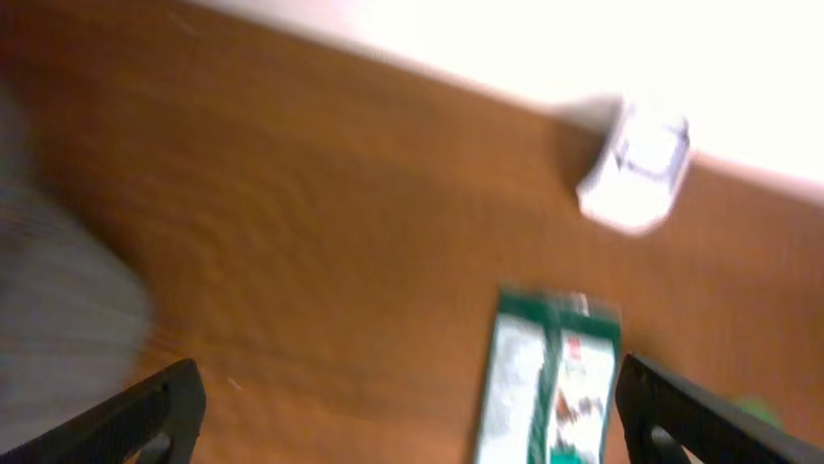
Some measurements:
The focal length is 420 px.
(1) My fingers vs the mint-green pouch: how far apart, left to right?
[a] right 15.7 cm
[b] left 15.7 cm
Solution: a
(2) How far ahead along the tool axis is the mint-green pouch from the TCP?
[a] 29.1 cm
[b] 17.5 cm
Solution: a
